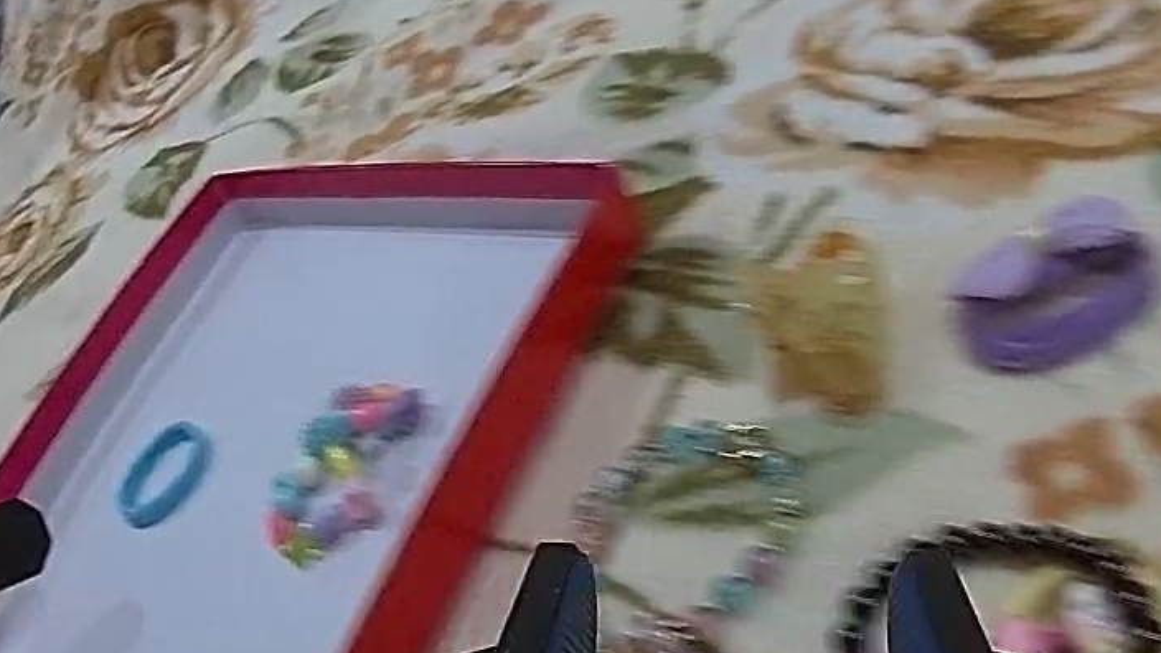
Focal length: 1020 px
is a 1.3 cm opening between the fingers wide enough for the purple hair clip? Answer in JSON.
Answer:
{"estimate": false}
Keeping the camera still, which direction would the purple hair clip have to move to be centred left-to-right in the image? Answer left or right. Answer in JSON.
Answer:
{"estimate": "left"}
